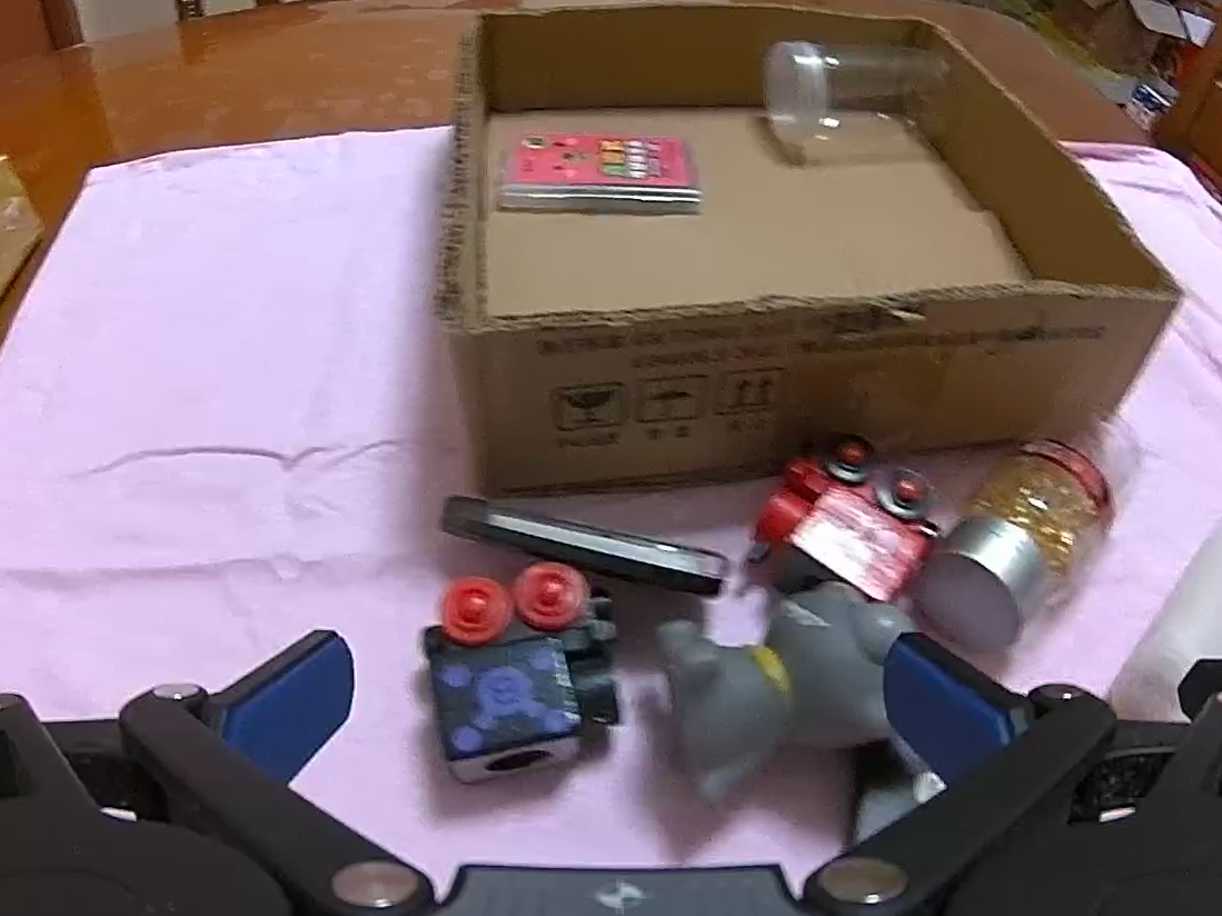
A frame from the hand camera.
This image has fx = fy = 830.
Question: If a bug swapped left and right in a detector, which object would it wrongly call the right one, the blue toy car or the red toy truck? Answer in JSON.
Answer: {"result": "the blue toy car"}

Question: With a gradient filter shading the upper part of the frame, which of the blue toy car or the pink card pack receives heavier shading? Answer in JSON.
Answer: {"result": "the pink card pack"}

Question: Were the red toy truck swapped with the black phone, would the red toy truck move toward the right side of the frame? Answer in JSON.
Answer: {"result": "no"}

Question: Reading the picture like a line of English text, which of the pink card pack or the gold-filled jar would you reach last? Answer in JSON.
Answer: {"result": "the gold-filled jar"}

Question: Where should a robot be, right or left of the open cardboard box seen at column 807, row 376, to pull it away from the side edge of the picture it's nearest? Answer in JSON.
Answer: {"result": "left"}

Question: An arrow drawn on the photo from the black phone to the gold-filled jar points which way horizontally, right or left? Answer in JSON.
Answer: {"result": "right"}

